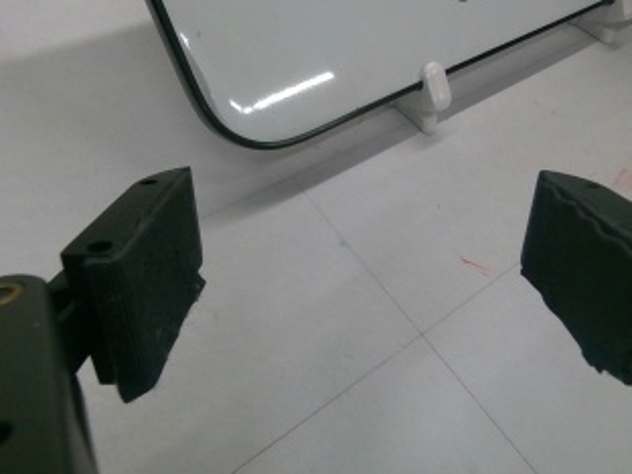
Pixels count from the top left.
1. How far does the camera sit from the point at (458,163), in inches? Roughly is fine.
9 in.
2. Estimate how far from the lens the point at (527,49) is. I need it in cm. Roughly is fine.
It's roughly 28 cm from the lens.
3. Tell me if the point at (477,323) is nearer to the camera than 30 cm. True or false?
true
